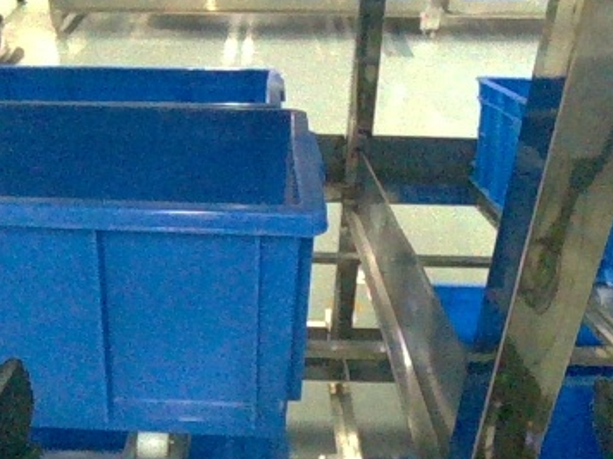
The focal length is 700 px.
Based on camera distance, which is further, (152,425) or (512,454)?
(152,425)

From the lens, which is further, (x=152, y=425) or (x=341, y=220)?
(x=341, y=220)

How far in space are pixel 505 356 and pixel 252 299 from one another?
154 mm

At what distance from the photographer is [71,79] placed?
3.357ft

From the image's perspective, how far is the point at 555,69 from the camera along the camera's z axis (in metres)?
0.30

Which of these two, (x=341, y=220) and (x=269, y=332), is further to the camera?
(x=341, y=220)

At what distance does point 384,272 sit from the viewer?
31.90 inches

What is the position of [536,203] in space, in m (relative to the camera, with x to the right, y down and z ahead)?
(0.103, -0.012, 0.319)

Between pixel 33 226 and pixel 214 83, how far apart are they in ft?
2.02

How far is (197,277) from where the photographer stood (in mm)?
429

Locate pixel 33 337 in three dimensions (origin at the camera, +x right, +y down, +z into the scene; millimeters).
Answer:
(-177, 71, 443)

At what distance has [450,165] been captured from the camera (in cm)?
113.5

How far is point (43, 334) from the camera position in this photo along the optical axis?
44.3cm

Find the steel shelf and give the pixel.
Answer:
[558, 212]

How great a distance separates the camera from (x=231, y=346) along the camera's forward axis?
451 mm

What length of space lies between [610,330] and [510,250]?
42.2 centimetres

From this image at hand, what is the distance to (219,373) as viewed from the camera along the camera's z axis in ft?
1.51
